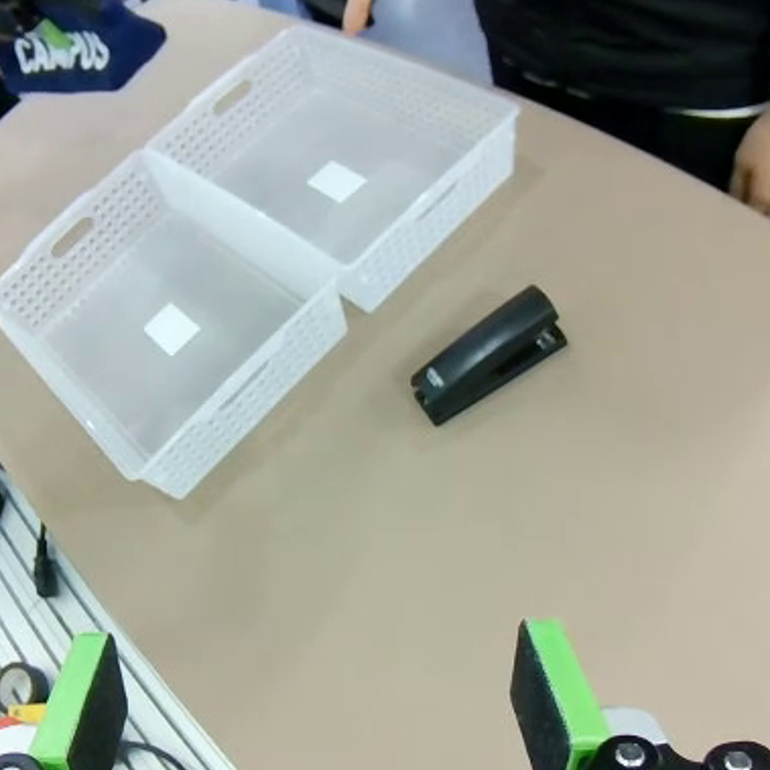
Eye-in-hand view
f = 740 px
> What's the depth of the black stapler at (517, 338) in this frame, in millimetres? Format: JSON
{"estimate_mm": 493}
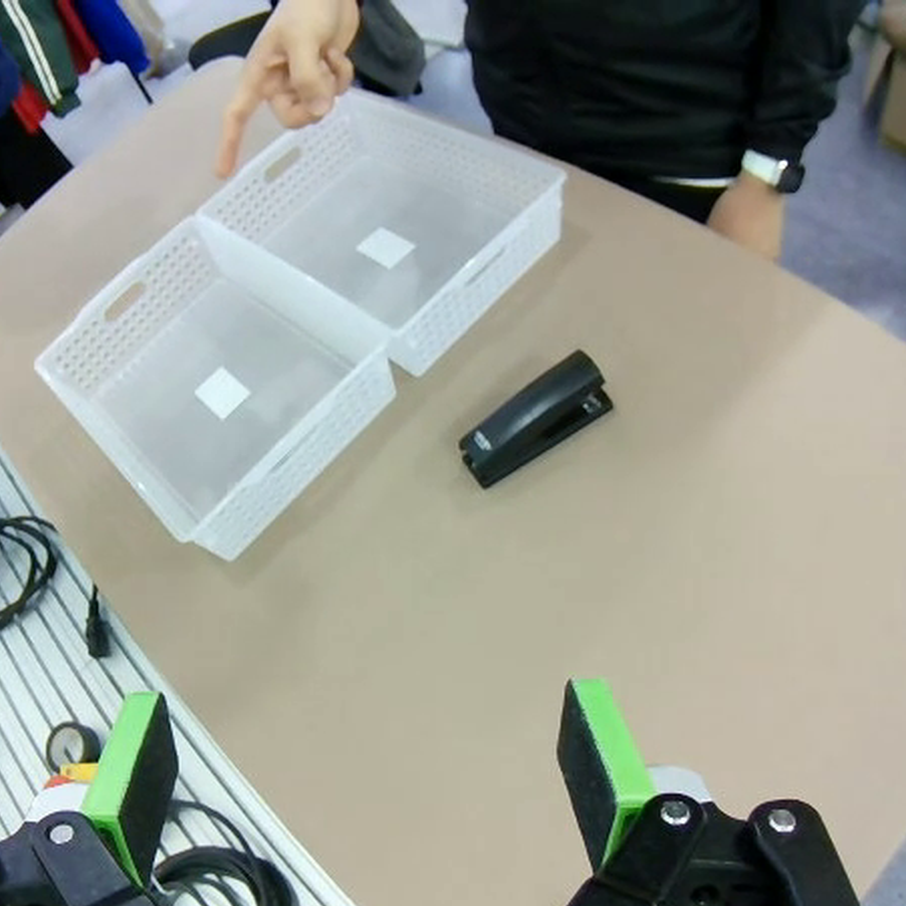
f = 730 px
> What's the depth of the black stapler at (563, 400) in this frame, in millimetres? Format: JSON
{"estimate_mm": 493}
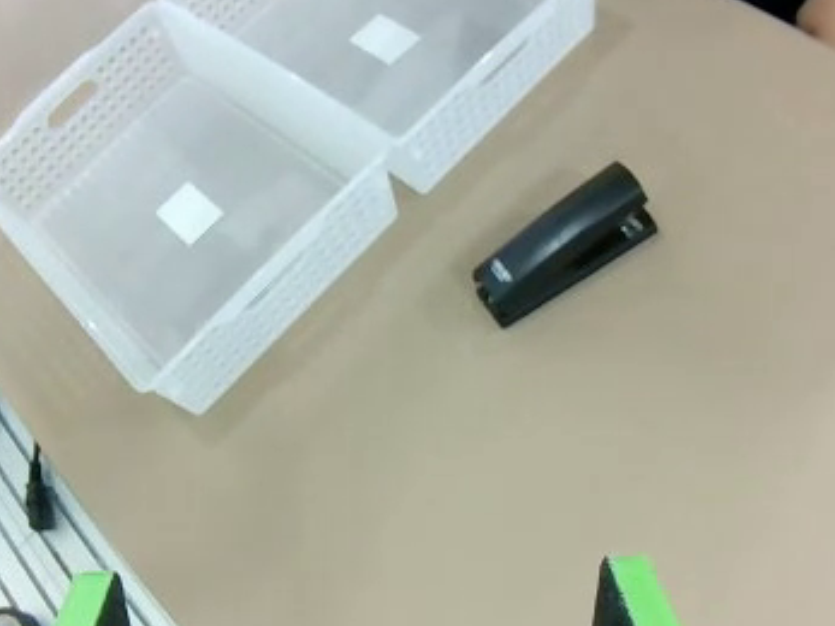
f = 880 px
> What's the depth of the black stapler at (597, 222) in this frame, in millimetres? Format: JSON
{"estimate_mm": 493}
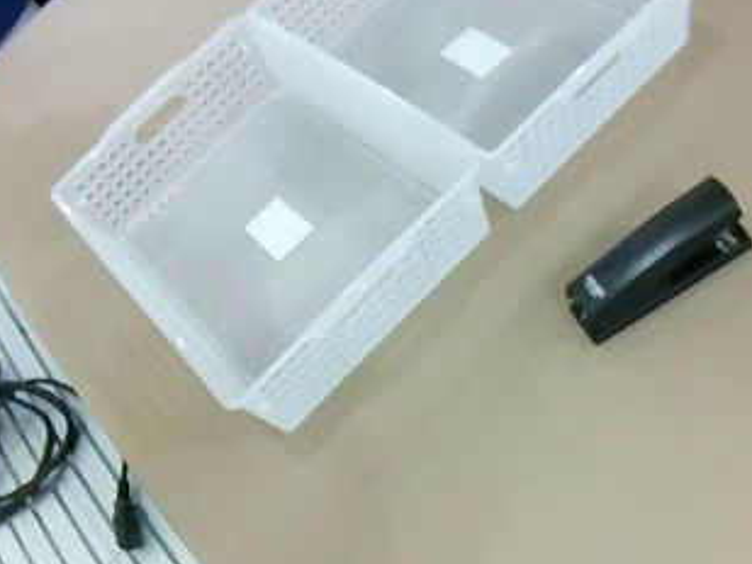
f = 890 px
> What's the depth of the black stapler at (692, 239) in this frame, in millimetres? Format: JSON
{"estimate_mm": 493}
